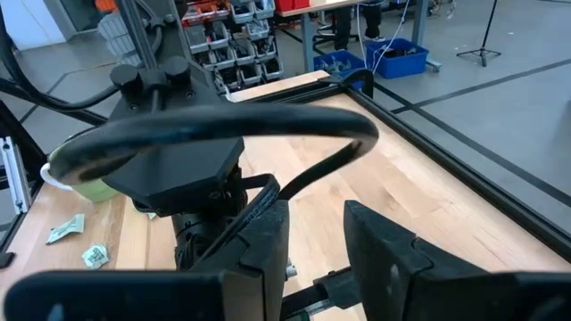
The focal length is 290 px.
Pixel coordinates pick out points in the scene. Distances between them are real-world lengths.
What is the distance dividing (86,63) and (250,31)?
3.263m

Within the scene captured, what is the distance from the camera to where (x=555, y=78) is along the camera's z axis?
2287 mm

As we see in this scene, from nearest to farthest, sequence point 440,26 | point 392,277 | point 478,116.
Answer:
point 392,277 < point 478,116 < point 440,26

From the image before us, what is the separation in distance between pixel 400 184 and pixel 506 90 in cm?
241.0

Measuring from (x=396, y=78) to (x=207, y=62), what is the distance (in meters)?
1.684

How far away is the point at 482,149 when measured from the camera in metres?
1.728

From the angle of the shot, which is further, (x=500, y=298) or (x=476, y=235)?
(x=476, y=235)

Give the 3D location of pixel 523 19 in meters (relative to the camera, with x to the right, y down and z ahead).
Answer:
(2.817, -1.697, 3.408)

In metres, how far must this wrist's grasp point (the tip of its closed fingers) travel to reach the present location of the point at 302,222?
0.330

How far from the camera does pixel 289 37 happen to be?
3815 millimetres

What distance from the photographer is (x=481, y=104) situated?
2119 mm

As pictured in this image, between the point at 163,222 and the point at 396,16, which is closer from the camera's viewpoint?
the point at 163,222

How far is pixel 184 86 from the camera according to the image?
158 mm

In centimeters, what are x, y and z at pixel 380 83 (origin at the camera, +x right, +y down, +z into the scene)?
(85.1, -71.0, 261.5)

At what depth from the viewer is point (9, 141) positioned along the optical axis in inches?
21.72

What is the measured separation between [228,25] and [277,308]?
2.258 metres

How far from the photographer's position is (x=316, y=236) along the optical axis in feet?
1.338

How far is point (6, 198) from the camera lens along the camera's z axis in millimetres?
571

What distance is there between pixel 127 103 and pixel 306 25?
8.086 ft

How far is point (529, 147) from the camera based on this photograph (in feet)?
5.546

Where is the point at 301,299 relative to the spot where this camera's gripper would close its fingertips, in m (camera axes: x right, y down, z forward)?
(-0.001, 0.073, 0.082)

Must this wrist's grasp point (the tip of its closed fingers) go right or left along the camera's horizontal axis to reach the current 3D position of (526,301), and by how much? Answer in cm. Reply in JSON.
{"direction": "right", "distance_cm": 1.9}

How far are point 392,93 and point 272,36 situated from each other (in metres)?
1.099

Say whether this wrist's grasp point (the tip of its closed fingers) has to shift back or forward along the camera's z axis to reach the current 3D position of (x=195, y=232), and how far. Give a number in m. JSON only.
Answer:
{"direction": "forward", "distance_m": 0.083}

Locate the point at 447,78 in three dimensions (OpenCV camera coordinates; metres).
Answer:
(1.415, -0.728, 2.525)

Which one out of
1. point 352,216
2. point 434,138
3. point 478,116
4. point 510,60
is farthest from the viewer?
point 510,60

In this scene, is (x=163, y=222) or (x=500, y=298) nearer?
(x=500, y=298)
